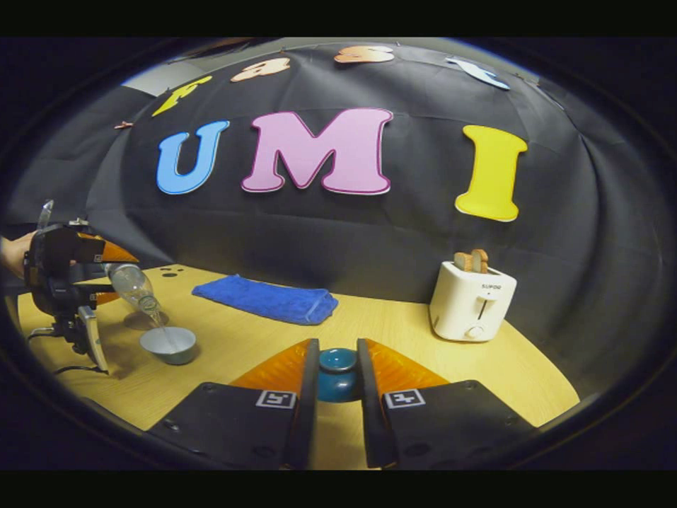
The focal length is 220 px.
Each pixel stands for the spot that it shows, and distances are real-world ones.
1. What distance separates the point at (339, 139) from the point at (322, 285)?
42.4 cm
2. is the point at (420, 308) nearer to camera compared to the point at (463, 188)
no
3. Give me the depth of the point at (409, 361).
10.2 cm
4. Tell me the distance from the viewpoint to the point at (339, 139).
43.0 cm
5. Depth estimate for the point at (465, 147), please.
37.3 cm
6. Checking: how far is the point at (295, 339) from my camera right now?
31.5 cm
